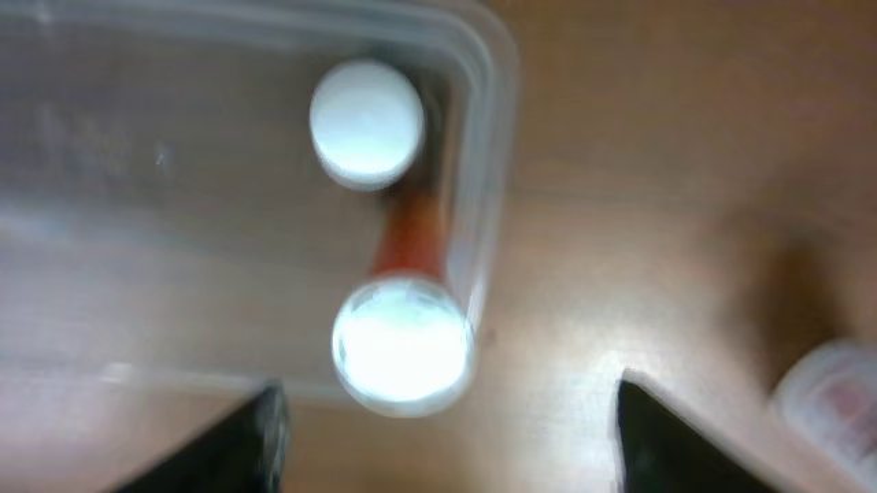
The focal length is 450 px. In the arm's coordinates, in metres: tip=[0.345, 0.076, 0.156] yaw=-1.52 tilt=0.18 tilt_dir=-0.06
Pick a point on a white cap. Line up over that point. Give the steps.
White cap: at (366, 108)
Going straight down, the gripper lands at: (432, 349)
Error right in the image ≈ -0.019 m
Error up in the image ≈ 0.063 m
Image right, in the arm's axes = (cos(yaw), sin(yaw)) = (cos(-1.52), sin(-1.52)) = (0.051, -0.999)
Image up, in the arm's axes = (-sin(yaw), cos(yaw)) = (0.999, 0.051)
Move = error right · image right + error up · image up = -0.019 · (0.051, -0.999) + 0.063 · (0.999, 0.051) = (0.062, 0.022) m
Goal = tip + move = (0.345, 0.076) + (0.062, 0.022) = (0.407, 0.098) m
Length of the move = √(0.062² + 0.022²) = 0.066 m
Lined up before the move (within 0.02 m)? 0.066 ≥ 0.02, so no
